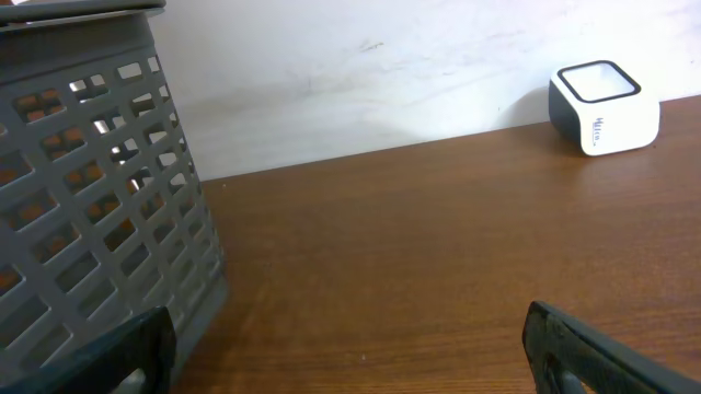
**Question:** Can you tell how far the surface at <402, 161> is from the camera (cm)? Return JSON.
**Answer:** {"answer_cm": 57.5}

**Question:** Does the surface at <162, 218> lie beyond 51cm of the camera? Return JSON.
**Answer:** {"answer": false}

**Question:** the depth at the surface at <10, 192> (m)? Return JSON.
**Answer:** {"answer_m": 0.176}

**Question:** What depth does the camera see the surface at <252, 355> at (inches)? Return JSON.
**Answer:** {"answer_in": 12.3}

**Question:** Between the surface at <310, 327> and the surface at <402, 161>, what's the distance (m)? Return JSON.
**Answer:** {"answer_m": 0.330}

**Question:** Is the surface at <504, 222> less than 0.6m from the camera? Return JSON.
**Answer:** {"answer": true}

